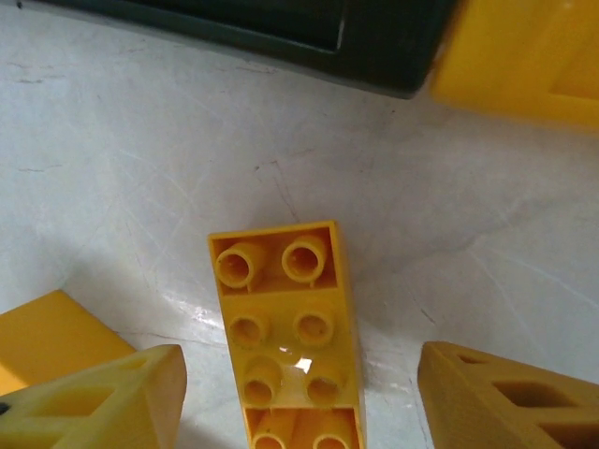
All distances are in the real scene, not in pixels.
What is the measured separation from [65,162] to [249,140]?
0.061 metres

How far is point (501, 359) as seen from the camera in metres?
0.078

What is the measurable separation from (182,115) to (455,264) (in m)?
0.085

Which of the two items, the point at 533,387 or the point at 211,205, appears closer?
the point at 533,387

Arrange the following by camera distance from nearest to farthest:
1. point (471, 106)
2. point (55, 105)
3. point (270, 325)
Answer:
point (471, 106) → point (270, 325) → point (55, 105)

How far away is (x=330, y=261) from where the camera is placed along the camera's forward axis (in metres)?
0.087

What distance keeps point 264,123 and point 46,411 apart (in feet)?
0.258

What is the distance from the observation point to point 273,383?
0.089 metres

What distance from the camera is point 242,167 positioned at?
0.104 metres

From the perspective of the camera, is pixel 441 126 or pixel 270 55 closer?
pixel 270 55

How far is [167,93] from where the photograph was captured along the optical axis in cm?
10.4

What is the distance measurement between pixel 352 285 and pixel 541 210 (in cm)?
5.1

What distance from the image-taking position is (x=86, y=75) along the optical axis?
10.7cm

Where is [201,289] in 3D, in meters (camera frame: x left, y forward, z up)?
(0.029, 0.114, -0.020)

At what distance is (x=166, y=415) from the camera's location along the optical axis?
3.20 inches

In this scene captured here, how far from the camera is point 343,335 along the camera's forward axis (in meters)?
0.086

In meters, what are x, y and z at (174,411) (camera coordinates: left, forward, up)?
(0.028, 0.086, -0.044)

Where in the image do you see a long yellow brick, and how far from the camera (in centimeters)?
(280, 309), 8.7 centimeters
